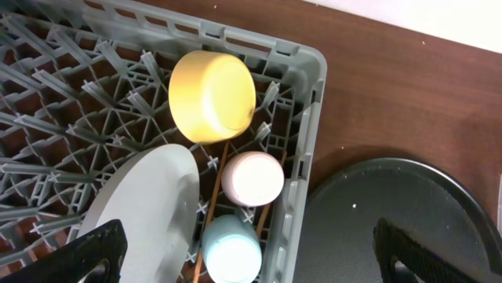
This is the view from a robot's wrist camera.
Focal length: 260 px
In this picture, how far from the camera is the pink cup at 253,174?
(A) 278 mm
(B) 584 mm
(A) 278 mm
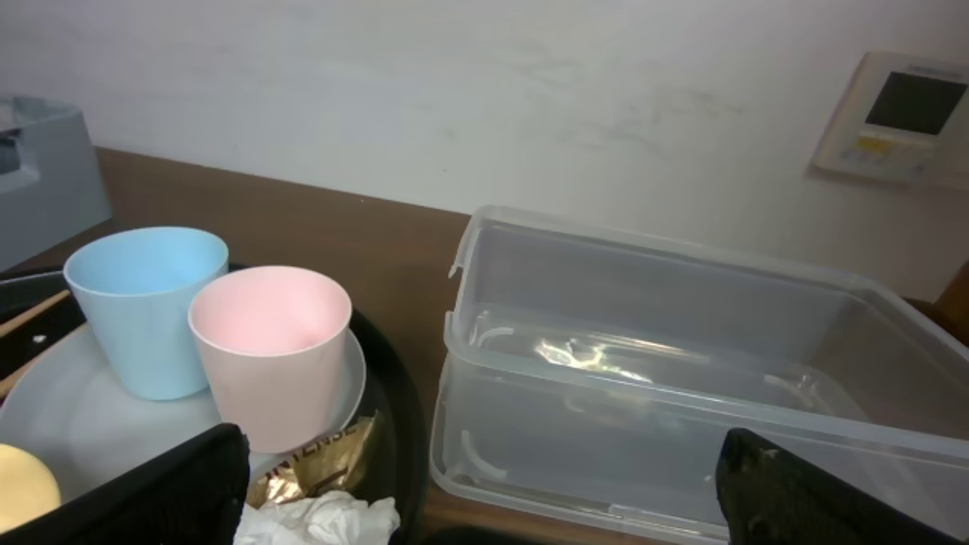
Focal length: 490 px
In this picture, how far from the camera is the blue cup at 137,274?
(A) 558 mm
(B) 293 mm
(B) 293 mm
